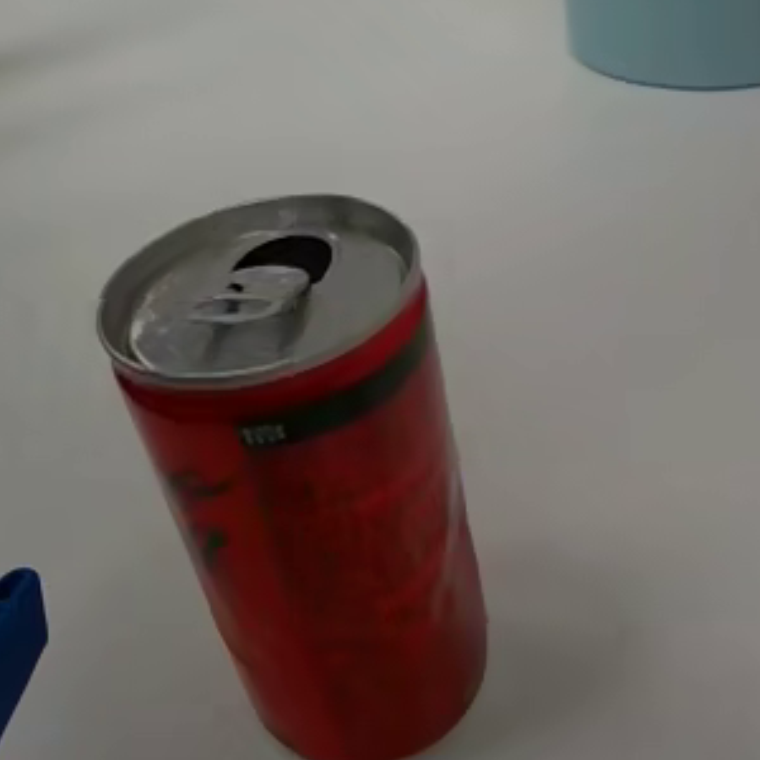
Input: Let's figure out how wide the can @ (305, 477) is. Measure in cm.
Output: Roughly 4.8 centimetres
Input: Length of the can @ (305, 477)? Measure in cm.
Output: Roughly 11.3 centimetres
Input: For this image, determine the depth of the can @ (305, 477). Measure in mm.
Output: Roughly 147 millimetres
